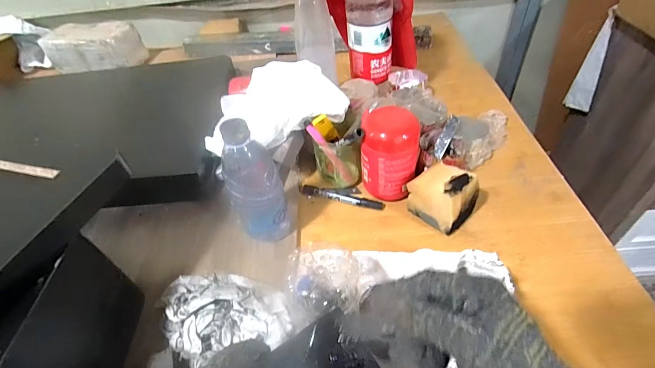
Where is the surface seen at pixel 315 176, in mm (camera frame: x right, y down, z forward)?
(-21, -13, 601)

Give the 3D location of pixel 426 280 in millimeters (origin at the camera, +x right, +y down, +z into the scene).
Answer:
(73, 72, 255)

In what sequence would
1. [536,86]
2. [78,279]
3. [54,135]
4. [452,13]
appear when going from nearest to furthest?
[78,279]
[54,135]
[452,13]
[536,86]

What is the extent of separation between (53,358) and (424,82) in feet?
2.260

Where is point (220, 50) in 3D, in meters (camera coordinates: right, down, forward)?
(-0.289, -0.360, 0.929)

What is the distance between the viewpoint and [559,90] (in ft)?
3.735

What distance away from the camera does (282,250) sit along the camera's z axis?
497 millimetres

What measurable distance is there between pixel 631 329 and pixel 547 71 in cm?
103.4

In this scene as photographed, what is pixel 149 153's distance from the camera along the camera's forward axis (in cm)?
74.6

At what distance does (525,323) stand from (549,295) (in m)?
0.254

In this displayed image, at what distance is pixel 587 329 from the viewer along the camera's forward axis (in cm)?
39.4

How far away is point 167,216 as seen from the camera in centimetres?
56.0

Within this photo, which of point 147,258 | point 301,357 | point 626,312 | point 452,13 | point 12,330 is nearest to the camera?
point 301,357

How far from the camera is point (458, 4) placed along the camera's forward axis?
3.382 ft

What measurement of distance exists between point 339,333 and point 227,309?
0.222 metres

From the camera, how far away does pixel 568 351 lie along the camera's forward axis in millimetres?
383

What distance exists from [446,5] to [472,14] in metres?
0.092

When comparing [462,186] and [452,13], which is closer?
[462,186]

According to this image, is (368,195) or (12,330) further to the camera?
(368,195)

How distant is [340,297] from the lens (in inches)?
13.99

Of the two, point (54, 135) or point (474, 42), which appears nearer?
point (54, 135)

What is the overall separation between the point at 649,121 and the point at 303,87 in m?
0.895

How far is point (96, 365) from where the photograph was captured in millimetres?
348
